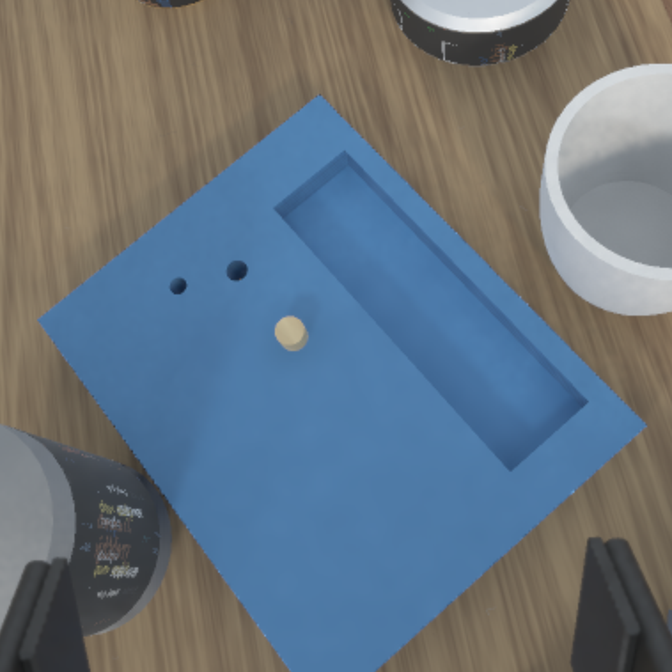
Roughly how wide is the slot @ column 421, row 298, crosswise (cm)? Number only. 4.0
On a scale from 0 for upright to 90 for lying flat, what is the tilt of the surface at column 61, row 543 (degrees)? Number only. 0
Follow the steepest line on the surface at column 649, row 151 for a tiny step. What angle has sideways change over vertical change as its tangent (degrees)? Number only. 12
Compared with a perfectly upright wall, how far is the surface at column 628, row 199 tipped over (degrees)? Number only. 90
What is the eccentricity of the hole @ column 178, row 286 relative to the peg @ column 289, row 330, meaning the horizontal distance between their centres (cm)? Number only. 5.5
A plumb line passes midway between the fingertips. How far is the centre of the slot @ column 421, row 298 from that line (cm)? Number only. 11.0
